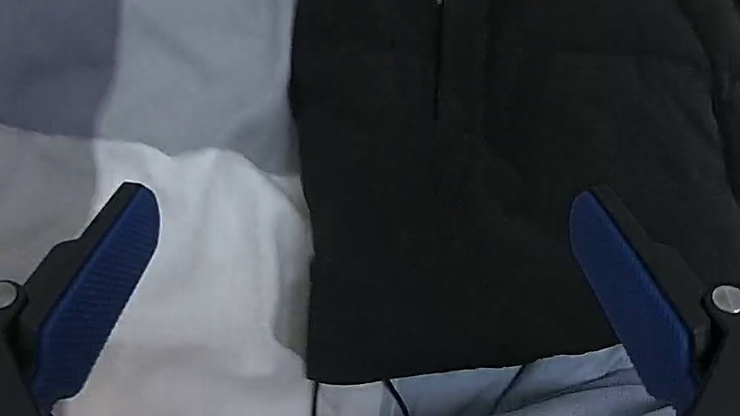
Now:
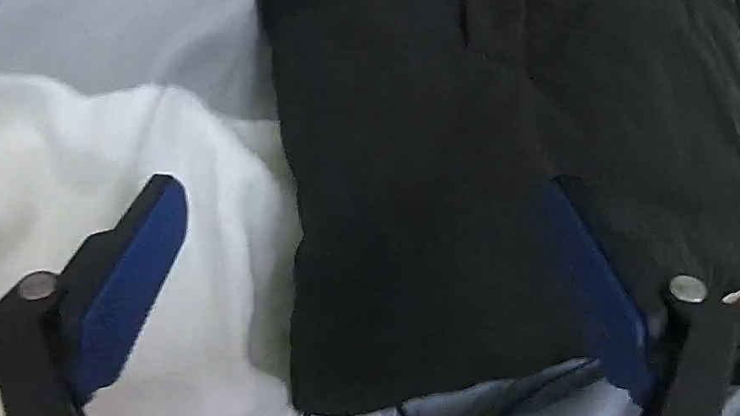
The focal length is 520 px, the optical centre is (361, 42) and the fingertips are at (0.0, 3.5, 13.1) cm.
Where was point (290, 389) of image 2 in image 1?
[305, 363]
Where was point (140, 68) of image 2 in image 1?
[208, 138]
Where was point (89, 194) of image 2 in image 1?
[172, 221]
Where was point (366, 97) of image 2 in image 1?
[356, 157]
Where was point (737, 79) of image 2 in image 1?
[696, 128]
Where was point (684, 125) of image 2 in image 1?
[628, 173]
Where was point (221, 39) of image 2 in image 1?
[263, 119]
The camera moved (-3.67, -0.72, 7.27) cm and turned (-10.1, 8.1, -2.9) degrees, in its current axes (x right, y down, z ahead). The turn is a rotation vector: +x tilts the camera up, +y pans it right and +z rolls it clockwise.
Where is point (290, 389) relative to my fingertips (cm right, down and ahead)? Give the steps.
Match in image 1: (305, 363)
Lens distortion: noticeable, but triangulation still works here
Without the rotation = (305, 363) rotated by (10.1, -8.1, 2.9) degrees = (224, 249)
Disparity in y = 249 - 389 = -140 px
Pixels from centre = 249 - 42 = 207 px
Depth = (focal length × move down - pixels from centre × move ahead) / disparity = (520 × (-0.72) - 207 × 7.27) / (-140) = (-374.4 - 1504.89) / (-140) = -1879.29 / (-140) = 13.4 cm
Right of the camera ≈ -2.2 cm
Down from the camera ≈ 10.8 cm
Offset = (right, down, depth) - fingertips = (-2.2, 10.8, 13.4) - (0.0, 3.5, 13.1) = (-2.2, 7.3, 0.3) cm
Would closing now pinch that exact spot? no
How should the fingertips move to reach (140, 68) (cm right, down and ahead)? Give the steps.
Match in image 1: (208, 138)
Lens distortion: too large to triangulate
Estimated depth ≈ 14.8 cm
Right of the camera ≈ -6.7 cm
Down from the camera ≈ 0.8 cm
Offset = (right, down, depth) - fingertips = (-6.7, 0.8, 14.8) - (0.0, 3.5, 13.1) = (-6.7, -2.7, 1.7) cm
Would closing now pinch that exact spot? no
